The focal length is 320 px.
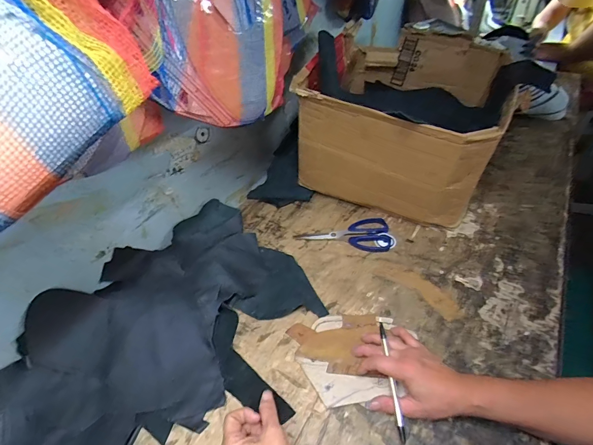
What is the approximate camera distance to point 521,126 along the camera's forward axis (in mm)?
863

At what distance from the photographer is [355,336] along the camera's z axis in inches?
18.99

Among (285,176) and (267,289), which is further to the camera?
(285,176)

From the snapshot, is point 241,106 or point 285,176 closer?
point 241,106

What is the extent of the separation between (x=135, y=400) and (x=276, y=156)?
568mm

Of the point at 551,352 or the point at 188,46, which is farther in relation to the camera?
the point at 551,352

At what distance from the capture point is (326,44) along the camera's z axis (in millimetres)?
633

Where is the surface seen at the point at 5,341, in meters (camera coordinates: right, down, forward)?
(-0.389, 0.159, 0.432)

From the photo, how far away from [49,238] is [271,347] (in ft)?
1.138

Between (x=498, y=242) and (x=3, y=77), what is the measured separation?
2.284 ft

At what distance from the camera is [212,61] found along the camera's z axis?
0.393 metres

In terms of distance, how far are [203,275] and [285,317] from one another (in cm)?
15.7

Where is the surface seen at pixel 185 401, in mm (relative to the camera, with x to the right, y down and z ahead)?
(-151, 243, 439)

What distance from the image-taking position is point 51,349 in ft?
1.542

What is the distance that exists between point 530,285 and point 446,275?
129 millimetres

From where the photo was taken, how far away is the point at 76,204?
45.5 cm

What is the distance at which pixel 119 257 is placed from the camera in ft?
1.849

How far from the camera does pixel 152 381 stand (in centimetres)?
45.7

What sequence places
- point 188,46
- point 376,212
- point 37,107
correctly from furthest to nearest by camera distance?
point 376,212 → point 188,46 → point 37,107

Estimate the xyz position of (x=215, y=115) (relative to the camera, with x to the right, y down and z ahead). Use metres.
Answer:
(-0.106, -0.139, 0.421)

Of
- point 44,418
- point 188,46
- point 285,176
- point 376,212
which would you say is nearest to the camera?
point 188,46

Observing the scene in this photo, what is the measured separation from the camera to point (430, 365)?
0.402m

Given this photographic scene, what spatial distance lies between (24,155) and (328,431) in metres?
0.418
